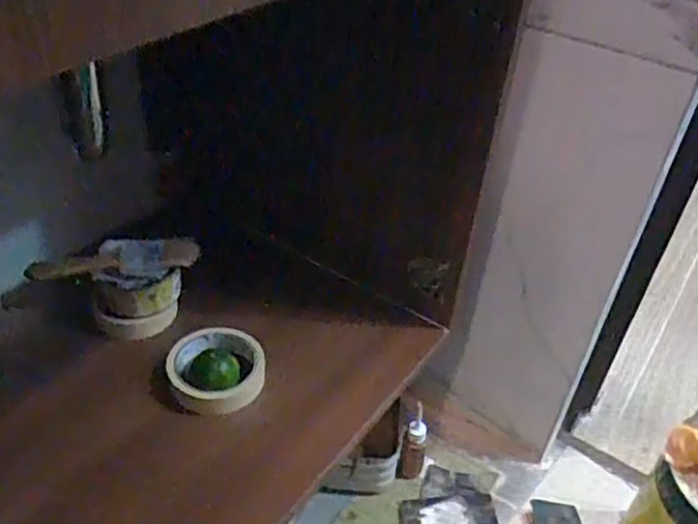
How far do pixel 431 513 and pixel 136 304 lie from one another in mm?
461

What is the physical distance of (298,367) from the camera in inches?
31.83

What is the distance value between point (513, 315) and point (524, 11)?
40.2cm

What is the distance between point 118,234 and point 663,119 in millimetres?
597

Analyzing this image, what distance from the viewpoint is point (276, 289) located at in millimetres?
797

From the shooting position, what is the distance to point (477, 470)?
0.946 meters

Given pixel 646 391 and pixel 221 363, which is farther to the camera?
pixel 646 391

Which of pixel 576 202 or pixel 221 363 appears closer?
pixel 221 363

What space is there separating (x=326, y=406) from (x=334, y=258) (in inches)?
6.95

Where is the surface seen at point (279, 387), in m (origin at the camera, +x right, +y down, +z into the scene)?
(-0.082, 0.148, 0.804)

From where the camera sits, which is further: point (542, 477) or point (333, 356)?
point (542, 477)

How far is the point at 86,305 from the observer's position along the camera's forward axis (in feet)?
2.340

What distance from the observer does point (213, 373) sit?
0.661 metres

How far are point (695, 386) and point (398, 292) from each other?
0.613 metres

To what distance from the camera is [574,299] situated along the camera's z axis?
0.879 m

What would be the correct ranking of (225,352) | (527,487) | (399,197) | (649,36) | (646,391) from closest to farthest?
(649,36) < (225,352) < (399,197) < (527,487) < (646,391)

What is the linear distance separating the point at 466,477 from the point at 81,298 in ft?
1.826

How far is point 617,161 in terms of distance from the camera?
743mm

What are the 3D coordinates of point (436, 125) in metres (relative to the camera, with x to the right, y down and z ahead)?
(0.085, -0.132, 0.657)

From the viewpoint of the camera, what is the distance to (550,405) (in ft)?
3.161

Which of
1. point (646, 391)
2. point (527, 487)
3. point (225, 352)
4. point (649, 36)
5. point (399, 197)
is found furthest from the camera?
point (646, 391)

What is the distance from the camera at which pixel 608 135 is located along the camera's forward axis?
0.715 meters

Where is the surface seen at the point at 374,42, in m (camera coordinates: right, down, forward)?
(0.020, -0.172, 0.531)
